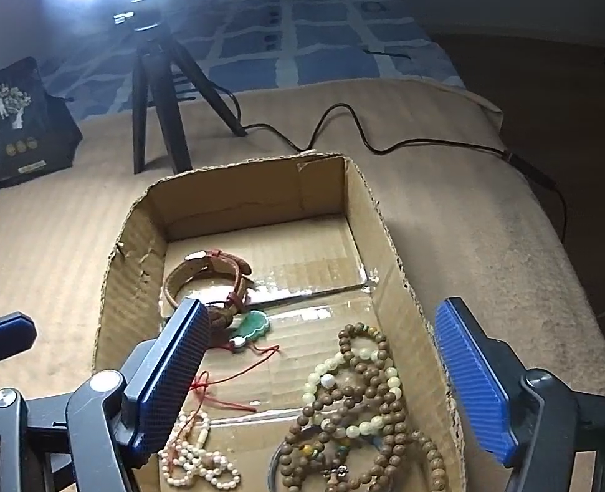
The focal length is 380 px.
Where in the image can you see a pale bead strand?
(331, 380)

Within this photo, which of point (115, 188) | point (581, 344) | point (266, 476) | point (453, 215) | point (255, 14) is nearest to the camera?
point (266, 476)

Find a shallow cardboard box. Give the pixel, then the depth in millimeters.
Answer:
[376,227], 241 millimeters

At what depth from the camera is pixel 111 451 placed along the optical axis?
59 mm

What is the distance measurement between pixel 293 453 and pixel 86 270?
0.24m

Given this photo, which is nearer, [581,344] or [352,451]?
[352,451]

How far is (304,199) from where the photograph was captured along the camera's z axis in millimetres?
307

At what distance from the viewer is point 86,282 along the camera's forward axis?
0.31 meters

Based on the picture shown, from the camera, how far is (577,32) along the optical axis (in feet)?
4.11

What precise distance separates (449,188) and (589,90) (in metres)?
1.25

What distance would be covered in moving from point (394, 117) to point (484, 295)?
240 mm

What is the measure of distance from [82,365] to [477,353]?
0.28 m

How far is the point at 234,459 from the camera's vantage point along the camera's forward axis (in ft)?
0.66

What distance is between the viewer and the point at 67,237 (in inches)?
13.56

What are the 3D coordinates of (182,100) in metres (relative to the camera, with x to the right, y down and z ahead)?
(-0.182, -0.211, 0.522)

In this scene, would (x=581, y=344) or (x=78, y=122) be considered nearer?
(x=581, y=344)

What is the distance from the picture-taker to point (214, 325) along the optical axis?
0.25 m

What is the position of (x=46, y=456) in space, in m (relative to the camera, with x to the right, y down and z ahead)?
(-0.066, 0.057, 0.072)

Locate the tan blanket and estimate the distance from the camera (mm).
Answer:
[19,237], 351 mm

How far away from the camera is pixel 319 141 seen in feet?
1.29

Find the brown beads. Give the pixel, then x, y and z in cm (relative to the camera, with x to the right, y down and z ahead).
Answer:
(368, 430), at (3.5, 10.4, 19.6)
